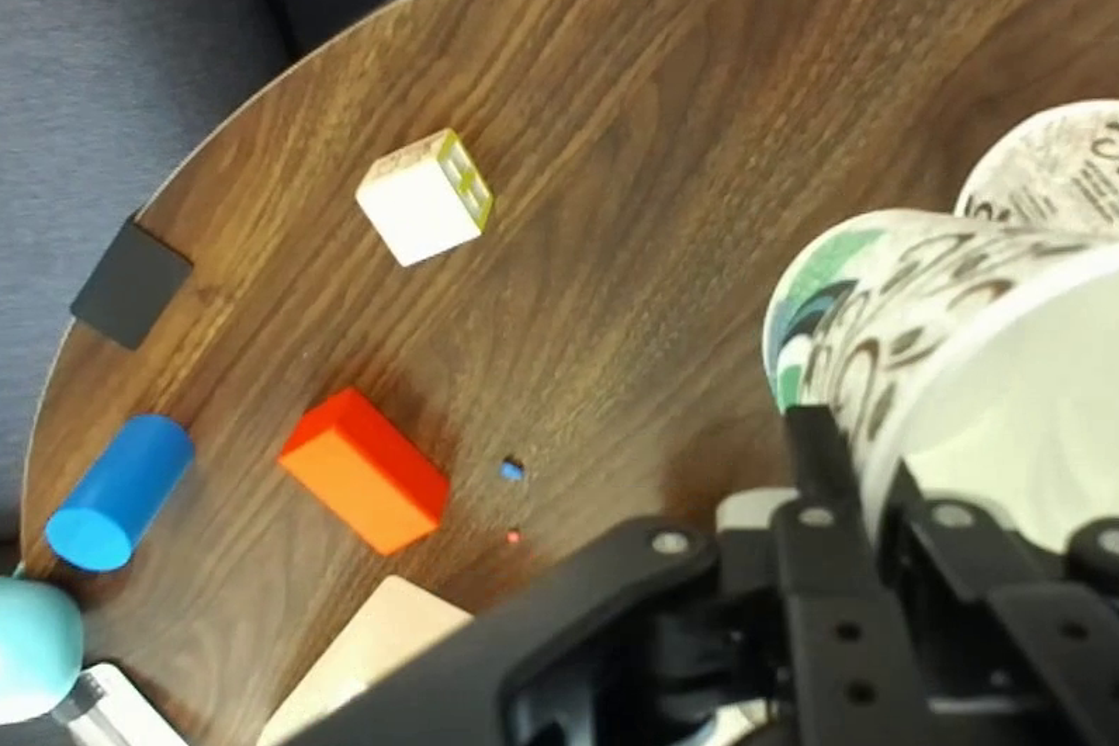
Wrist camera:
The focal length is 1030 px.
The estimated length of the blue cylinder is 7 cm.
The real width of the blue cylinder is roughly 3 cm.
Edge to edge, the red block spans 4 cm.
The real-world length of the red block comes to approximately 7 cm.
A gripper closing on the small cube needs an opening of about 4 cm.
